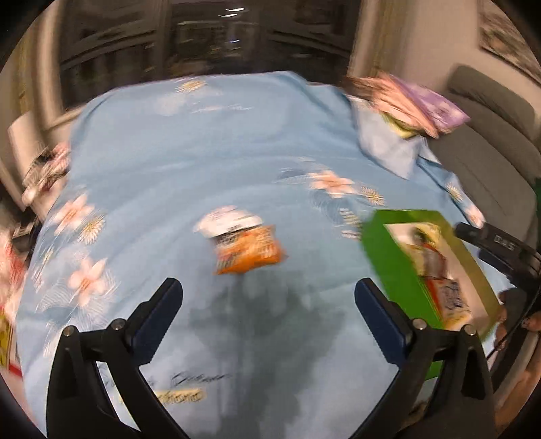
Depth estimate for the box at (x=389, y=263), please. (Unit: millimetres) Answer: around 258 millimetres
Please identify which of the surface at (x=122, y=220) and the surface at (x=330, y=177) is nearest the camera. Answer: the surface at (x=122, y=220)
Can you tell how far the surface at (x=311, y=330) is from the camera? (Unit: millimetres) Answer: around 221 millimetres
So which is further, the surface at (x=173, y=63) or the surface at (x=442, y=250)? Answer: the surface at (x=173, y=63)
Tell me how far it is between the surface at (x=122, y=220) and the box at (x=389, y=263). (Unit: millimetres) Answer: around 436 millimetres
From where the camera stands, is the surface at (x=407, y=264) or the surface at (x=396, y=185) closer? Answer: the surface at (x=407, y=264)
The surface at (x=173, y=63) is how far from the surface at (x=311, y=330)? (Unit: millimetres) Answer: around 1332 millimetres
